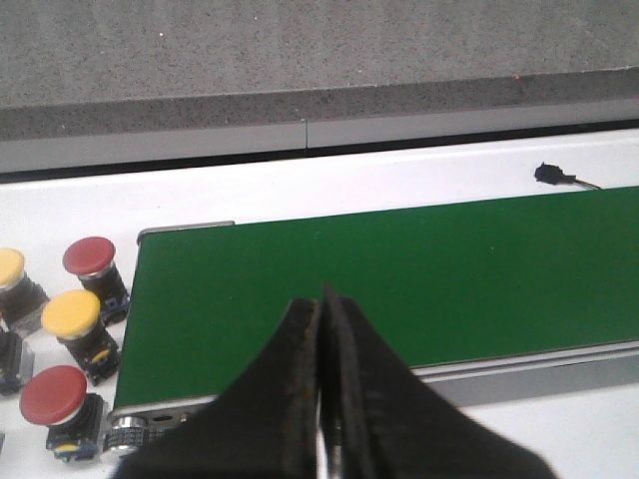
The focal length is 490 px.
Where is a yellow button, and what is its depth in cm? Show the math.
Location: (72, 313)
Opposite edges: (42, 313), (98, 313)
Apparent size = 98 - 42 = 56 px
Physical size ≈ 3.7 cm
Distance = focal length · physical size / apparent size = 490 · 3.7 / 56 = 32.4 cm
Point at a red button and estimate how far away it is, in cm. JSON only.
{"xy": [56, 391], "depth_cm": 30.4}
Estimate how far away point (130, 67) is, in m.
0.551
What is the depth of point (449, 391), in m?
0.354
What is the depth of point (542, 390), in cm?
37.5
